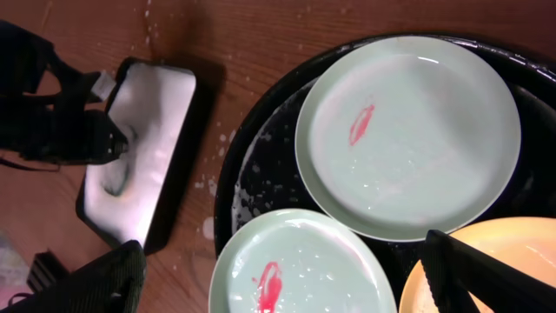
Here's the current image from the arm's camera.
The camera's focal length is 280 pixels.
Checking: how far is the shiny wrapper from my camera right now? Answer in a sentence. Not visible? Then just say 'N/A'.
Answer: N/A
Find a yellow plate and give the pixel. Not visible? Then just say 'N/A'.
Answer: 512,239
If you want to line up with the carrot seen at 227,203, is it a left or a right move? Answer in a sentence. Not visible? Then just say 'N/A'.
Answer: N/A
